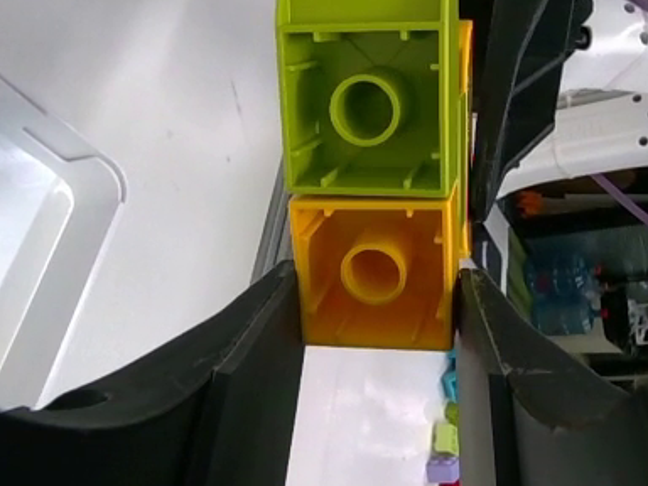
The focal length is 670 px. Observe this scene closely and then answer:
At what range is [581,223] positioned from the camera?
14.488 feet

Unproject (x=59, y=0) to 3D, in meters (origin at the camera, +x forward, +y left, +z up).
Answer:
(0.402, 0.155, 0.144)

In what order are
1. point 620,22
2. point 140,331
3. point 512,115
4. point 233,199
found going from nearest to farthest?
point 512,115 → point 620,22 → point 140,331 → point 233,199

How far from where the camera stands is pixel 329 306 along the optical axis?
142mm

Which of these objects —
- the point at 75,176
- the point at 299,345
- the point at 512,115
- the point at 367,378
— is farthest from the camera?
the point at 367,378

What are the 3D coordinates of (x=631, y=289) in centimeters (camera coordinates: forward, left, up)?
(468.8, -227.1, -34.7)

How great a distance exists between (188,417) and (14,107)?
308 millimetres

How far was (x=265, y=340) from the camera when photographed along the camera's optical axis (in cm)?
11.0

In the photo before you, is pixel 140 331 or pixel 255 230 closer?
pixel 140 331

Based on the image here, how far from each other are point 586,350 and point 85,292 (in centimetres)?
461.7

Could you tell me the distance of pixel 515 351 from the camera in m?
0.093

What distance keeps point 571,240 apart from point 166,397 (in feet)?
15.557

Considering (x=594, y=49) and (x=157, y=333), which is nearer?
(x=594, y=49)

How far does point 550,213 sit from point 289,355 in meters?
4.681

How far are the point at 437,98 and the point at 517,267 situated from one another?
4427mm

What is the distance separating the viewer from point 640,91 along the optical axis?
0.384m

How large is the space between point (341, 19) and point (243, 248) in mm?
415

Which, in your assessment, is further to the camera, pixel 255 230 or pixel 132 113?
pixel 255 230

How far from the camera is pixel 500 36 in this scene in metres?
0.175

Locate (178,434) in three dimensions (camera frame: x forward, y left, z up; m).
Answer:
(0.072, 0.015, -0.020)

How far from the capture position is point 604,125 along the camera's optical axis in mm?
498

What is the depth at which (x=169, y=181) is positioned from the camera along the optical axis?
0.467m

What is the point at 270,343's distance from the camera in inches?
4.53
